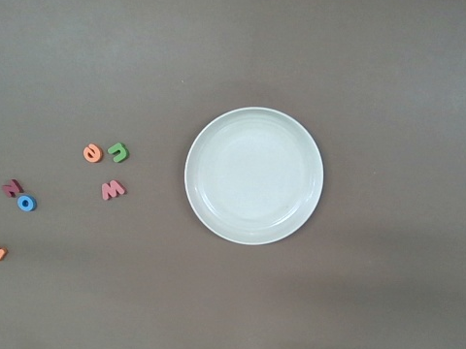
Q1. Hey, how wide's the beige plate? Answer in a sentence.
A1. The physical width of the beige plate comes out to 7.8 inches.

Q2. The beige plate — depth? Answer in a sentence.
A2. The distance from the camera to the beige plate comes out to 21.9 inches.

